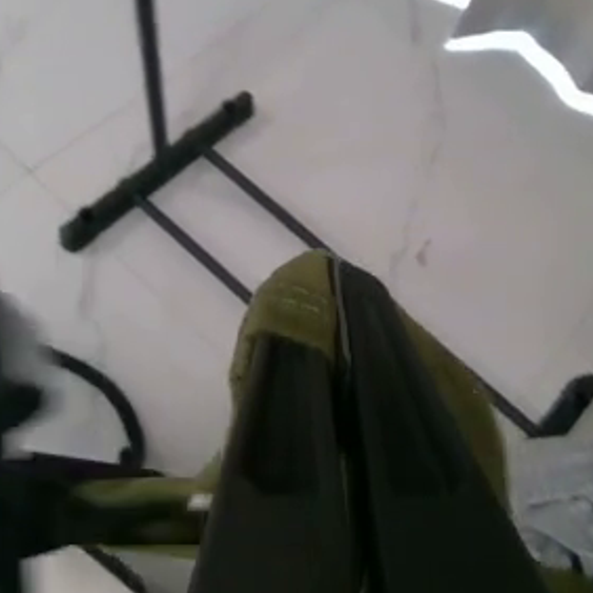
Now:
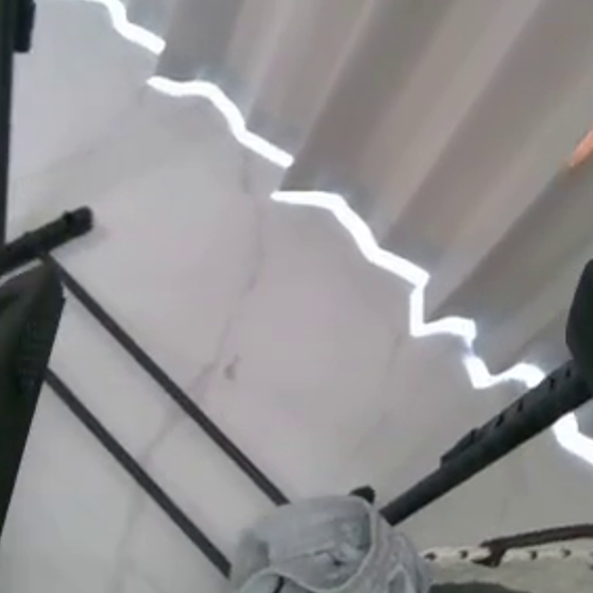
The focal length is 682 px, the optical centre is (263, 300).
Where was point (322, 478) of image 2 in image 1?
[535, 369]
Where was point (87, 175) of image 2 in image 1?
[241, 55]
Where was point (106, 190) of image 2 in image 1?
[263, 68]
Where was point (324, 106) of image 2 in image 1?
out of view
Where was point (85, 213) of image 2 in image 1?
[244, 99]
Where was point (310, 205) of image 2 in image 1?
[491, 49]
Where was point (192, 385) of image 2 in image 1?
[382, 277]
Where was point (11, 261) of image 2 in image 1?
[178, 163]
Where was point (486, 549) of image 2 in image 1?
out of view
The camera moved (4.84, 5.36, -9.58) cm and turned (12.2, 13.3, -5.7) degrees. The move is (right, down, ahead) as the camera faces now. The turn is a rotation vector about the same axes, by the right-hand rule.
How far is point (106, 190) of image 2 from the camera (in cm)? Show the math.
Same point in image 1: (263, 68)
Lens distortion: small
Without the rotation = (263, 68) rotated by (-12.2, -13.3, 5.7) degrees = (121, 211)
Shift in y = 211 - 190 = 21 px
Pixels from centre = 211 - 300 = -89 px
Depth = (focal length × move down - pixels from centre × move ahead) / shift = (682 × 5.36 - (-89) × (-9.58)) / 21 = (3655.52 - 852.62) / 21 = 2802.9 / 21 = 133.5 cm
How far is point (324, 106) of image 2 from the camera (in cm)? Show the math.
Same point in image 1: out of view, so can't triangulate
Depth ≈ 136.1 cm
